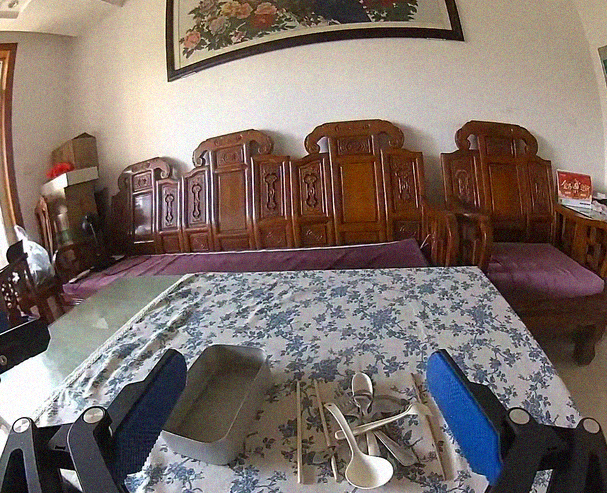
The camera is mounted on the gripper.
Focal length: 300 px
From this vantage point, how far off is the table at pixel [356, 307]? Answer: Roughly 681 mm.
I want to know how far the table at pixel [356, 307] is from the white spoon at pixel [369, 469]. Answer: Roughly 424 mm.
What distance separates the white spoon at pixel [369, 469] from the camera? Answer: Roughly 277 mm.
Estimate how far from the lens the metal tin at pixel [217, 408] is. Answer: Roughly 408 mm.
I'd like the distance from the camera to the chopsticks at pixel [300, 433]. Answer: Roughly 352 mm.
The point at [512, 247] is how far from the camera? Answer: Roughly 1194 mm.
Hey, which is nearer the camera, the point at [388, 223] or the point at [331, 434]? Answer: The point at [331, 434].
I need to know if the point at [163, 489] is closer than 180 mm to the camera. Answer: No.
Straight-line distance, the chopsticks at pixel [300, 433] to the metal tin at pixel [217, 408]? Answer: Roughly 145 mm.
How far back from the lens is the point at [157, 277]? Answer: Roughly 1036 mm.
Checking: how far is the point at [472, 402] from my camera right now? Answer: Roughly 73 mm.
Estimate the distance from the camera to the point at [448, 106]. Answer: Roughly 1339 mm.
